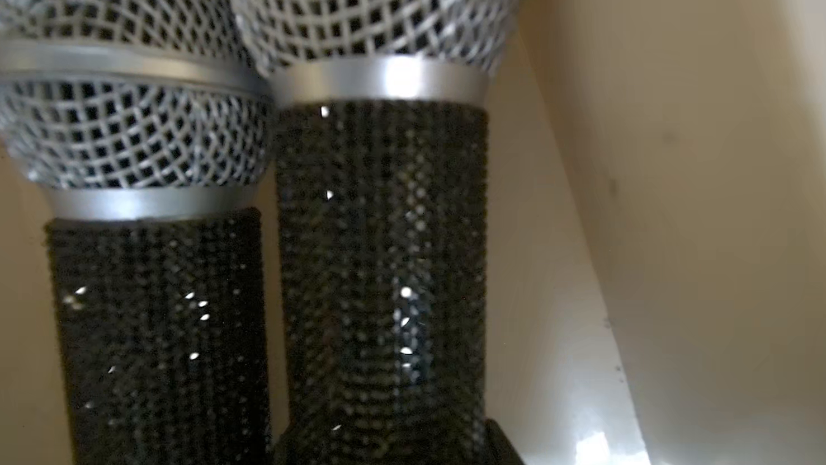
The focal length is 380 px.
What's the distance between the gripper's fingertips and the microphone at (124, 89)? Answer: Around 0.09 m.
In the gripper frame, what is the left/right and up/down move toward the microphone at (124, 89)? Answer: Left by 0.05 m, up by 0.08 m.
